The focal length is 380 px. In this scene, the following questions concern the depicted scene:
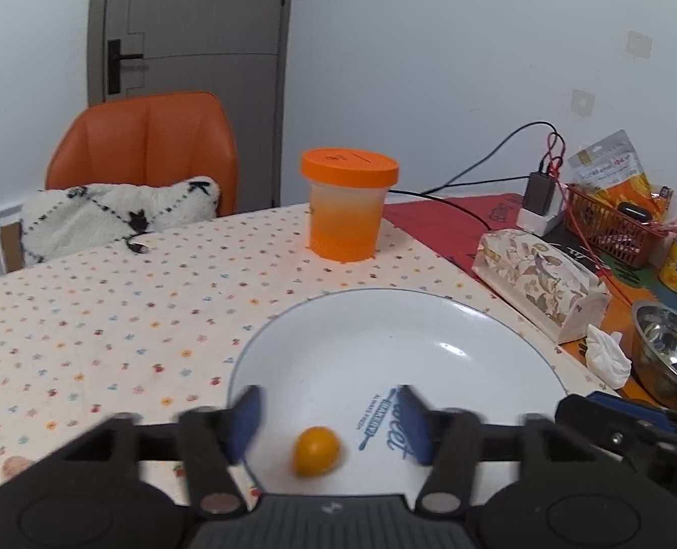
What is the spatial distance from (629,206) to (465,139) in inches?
19.73

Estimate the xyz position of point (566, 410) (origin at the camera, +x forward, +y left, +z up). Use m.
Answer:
(0.141, -0.105, -0.060)

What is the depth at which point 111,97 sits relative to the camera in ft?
3.918

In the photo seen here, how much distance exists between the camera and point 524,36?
2.203ft

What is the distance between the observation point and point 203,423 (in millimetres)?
90

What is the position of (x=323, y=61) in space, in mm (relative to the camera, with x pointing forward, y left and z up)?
(1328, 55, 851)

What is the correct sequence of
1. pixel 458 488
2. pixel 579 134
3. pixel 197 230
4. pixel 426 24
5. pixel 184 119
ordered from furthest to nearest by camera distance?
pixel 426 24
pixel 184 119
pixel 579 134
pixel 197 230
pixel 458 488

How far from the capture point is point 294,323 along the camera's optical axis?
250mm

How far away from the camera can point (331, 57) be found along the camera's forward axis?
1281mm

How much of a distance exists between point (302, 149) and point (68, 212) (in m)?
1.139

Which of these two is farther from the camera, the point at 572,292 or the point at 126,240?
the point at 126,240

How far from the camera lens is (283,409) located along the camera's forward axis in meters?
0.210

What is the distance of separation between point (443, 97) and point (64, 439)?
107.1 cm

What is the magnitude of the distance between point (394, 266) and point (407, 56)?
889mm

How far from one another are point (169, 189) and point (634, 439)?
827mm

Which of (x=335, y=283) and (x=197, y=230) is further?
(x=197, y=230)

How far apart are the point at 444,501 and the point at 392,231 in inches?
17.07

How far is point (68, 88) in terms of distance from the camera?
1.070 metres

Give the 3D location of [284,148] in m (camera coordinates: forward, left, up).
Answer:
(1.734, 0.258, 0.610)

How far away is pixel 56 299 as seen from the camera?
0.299m

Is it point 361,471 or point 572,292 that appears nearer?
point 361,471

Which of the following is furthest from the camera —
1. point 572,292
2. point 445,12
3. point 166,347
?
point 445,12

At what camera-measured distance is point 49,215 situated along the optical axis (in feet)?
1.985
